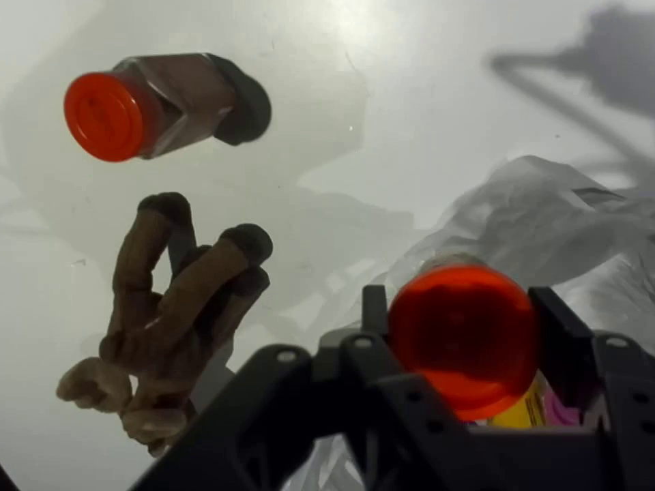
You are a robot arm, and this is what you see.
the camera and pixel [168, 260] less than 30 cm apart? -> Nope
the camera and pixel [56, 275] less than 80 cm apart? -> Yep
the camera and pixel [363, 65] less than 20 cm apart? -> Nope
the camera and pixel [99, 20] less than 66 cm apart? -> Yep
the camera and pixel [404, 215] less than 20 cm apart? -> Nope
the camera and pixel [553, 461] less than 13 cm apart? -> Yep
